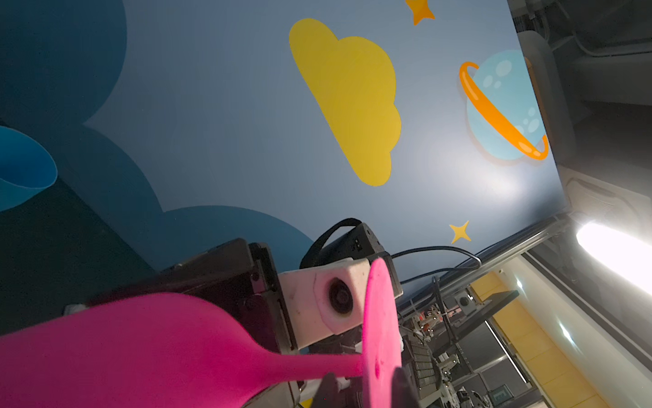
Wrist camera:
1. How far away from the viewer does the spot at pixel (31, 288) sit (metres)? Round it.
0.53 metres
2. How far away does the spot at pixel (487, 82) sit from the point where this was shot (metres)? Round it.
0.64 metres
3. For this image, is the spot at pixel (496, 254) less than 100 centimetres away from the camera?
yes
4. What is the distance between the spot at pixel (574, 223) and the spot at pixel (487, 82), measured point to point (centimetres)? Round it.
39 centimetres
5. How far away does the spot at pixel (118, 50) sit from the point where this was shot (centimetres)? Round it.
63 centimetres
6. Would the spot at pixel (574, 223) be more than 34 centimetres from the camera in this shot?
yes
